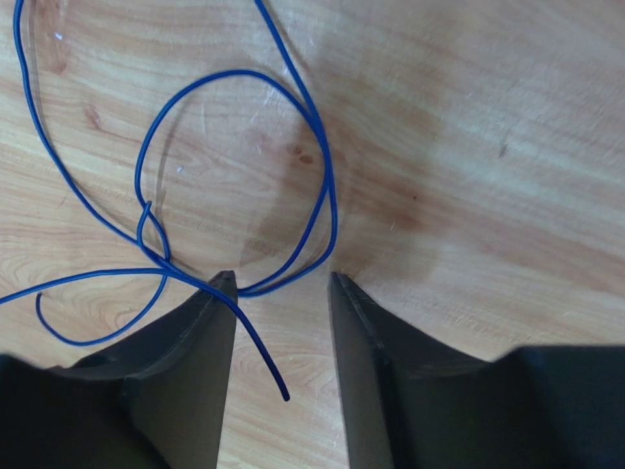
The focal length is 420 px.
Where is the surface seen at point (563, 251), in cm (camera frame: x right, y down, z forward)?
(7.6, 0.5, 13.2)

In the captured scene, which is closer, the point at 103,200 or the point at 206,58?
the point at 206,58

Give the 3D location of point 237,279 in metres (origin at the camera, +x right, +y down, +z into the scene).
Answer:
(-0.029, 0.017, 0.162)

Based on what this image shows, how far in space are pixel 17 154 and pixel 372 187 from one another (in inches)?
5.30

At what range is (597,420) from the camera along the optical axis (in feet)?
0.105

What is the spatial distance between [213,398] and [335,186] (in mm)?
73

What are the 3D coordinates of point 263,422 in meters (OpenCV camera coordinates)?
(-0.024, 0.091, 0.203)

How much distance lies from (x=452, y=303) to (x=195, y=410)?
0.325 feet

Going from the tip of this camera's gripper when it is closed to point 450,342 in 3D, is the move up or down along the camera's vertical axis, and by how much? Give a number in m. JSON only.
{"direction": "down", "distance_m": 0.023}

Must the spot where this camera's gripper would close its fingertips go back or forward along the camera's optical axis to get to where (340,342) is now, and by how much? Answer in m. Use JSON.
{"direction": "back", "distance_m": 0.029}

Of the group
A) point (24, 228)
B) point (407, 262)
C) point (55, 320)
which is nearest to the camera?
point (407, 262)

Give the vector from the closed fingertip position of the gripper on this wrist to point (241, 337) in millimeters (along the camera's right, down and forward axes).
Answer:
(-20, 27, 28)

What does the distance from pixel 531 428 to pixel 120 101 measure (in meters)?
0.143

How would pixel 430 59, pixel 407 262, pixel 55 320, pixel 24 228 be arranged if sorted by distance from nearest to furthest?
pixel 430 59 < pixel 407 262 < pixel 24 228 < pixel 55 320

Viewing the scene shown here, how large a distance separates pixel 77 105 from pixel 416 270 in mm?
129

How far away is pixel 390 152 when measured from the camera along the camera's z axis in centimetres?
12.7

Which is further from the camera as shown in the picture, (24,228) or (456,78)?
(24,228)

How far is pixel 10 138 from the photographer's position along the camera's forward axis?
0.494ft

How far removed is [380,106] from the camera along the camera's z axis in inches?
4.77

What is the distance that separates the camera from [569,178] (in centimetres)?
12.2

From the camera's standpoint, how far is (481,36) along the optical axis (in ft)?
0.356

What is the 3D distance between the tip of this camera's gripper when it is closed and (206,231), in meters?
0.034

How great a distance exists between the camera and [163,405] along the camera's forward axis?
6.1 cm

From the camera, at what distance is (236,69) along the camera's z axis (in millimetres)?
123

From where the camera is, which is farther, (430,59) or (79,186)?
(79,186)

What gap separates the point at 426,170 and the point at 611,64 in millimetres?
50

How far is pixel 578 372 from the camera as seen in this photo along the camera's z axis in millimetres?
34
